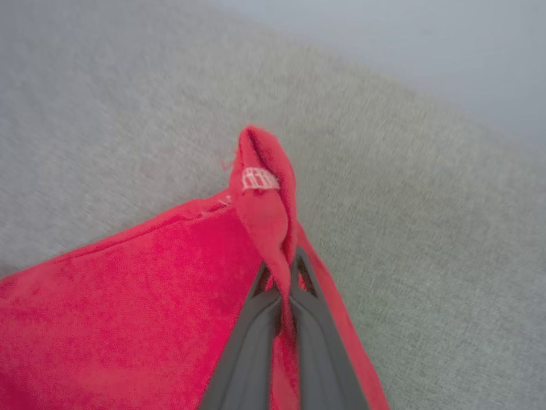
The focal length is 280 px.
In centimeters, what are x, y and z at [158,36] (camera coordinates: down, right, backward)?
(-12.7, -8.6, -21.0)

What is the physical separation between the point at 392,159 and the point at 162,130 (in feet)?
0.525

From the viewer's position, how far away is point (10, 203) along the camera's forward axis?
18.8 cm

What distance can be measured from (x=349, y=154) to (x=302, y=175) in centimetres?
3.8

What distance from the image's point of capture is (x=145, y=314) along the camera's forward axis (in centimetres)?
17.1

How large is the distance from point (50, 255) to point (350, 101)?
230 millimetres

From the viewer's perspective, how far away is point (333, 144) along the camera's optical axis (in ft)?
0.641

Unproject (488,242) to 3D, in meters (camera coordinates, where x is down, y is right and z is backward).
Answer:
(0.026, 0.146, -0.182)

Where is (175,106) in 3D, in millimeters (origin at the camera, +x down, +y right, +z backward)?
(-68, -68, -196)

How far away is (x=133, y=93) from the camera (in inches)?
7.78

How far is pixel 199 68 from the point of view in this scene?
0.204 m

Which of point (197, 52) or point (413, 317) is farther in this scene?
point (197, 52)

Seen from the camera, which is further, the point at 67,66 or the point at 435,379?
the point at 67,66

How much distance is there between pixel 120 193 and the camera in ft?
0.612

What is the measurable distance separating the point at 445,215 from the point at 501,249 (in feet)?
0.145

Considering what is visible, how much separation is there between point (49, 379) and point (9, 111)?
0.183 meters

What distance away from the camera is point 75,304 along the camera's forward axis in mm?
170

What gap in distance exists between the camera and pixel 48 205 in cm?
18.7

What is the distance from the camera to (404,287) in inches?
6.81

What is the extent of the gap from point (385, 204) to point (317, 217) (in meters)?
0.048

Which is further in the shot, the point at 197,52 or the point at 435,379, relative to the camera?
the point at 197,52
